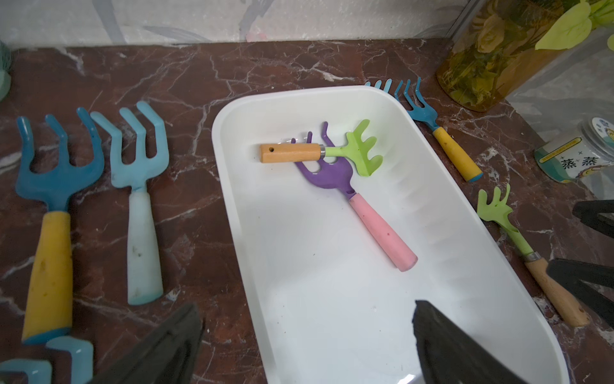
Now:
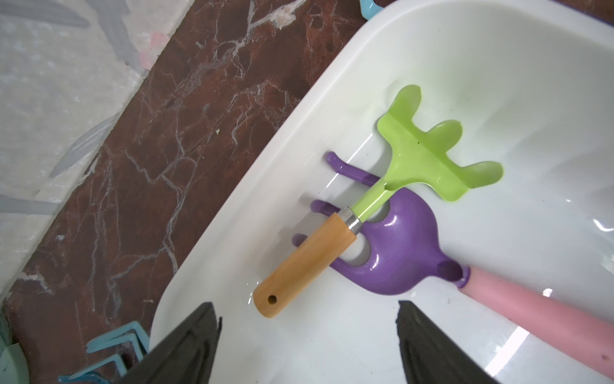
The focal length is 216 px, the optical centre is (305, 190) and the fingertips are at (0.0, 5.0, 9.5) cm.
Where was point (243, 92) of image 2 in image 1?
[295, 84]
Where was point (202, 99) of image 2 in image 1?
[272, 71]
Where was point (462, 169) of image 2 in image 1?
[368, 161]
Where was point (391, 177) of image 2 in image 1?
[343, 150]
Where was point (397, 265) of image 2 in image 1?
[327, 180]
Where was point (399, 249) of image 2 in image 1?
[331, 175]
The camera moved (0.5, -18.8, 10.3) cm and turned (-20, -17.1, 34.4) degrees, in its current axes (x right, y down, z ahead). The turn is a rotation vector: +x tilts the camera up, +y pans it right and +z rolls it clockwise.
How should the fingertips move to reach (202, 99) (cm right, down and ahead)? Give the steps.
Match in image 1: (272, 71)
Lens distortion: small, but non-square pixels can throw off triangulation
Depth by eye: about 21.2 cm
Right of the camera: about -10.2 cm
Down from the camera: about -8.4 cm
From the fingertips = (right, down, depth) - fingertips = (-10.2, -8.4, 21.2) - (0.0, 5.0, 9.5) = (-10.2, -13.4, 11.7) cm
Would the fingertips close on that exact spot? no
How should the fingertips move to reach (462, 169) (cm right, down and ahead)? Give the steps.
Match in image 1: (368, 161)
Lens distortion: small
Without the rotation = (368, 161) rotated by (20, 17.1, -34.4) degrees = (396, 5)
Shift in y = 5 - 169 = -164 px
Pixels from centre = 5 - 190 = -185 px
Depth = (focal length * move down - pixels from centre * move ahead) / shift = (216 * (-18.8) - (-185) * 10.3) / (-164) = (-4060.8 - (-1905.5)) / (-164) = -2155.3 / (-164) = 13.1 cm
Right of the camera = (x - centre x) * depth / focal length = (462 - 305) * 13.1 / 216 = 9.5 cm
Down from the camera = (y - centre y) * depth / focal length = (169 - 190) * 13.1 / 216 = -1.3 cm
From the fingertips = (right, down, depth) - fingertips = (9.5, -1.3, 13.1) - (0.0, 5.0, 9.5) = (9.5, -6.3, 3.6) cm
Would the fingertips close on that exact spot? no
